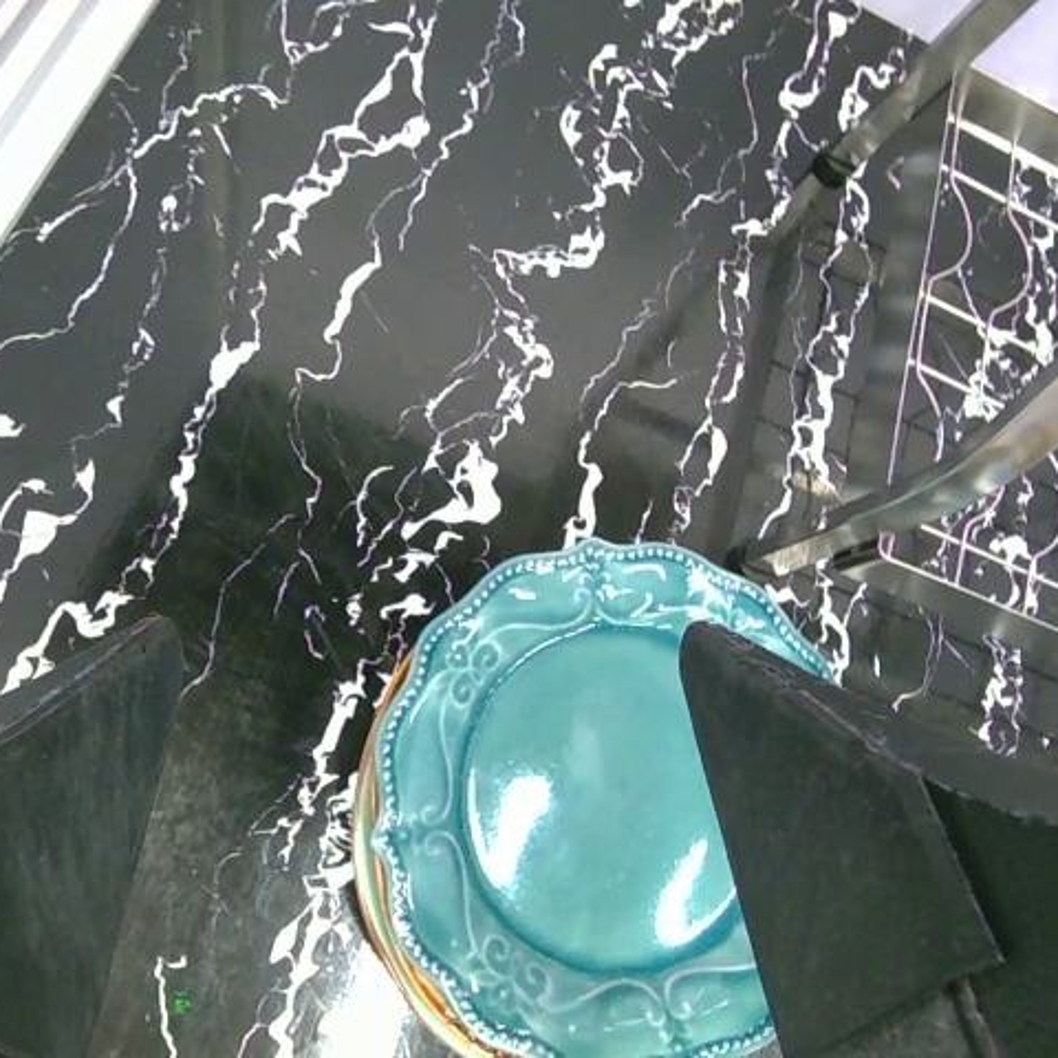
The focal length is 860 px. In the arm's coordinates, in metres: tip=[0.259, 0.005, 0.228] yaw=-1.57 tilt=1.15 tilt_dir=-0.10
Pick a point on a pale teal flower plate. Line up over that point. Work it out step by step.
Pale teal flower plate: pixel (549, 847)
Spot straight below the gripper: (321, 724)
Offset right in the image: about 0.089 m
Offset up in the image: about -0.046 m
Image right, in the arm's axes = (cos(yaw), sin(yaw)) = (cos(-1.57), sin(-1.57)) = (0.001, -1.000)
Image up, in the arm's axes = (-sin(yaw), cos(yaw)) = (1.000, 0.001)
Move = offset right * image right + offset up * image up = 0.089 * (0.001, -1.000) + (-0.046) * (1.000, 0.001) = (-0.046, -0.089) m
New position = tip + move = (0.259, 0.005) + (-0.046, -0.089) = (0.213, -0.084) m
Length of the move = sqrt((-0.046)^2 + (-0.089)^2) = 0.100 m
Lined up before moving (within 0.02 m)? 0.100 >= 0.02, so no
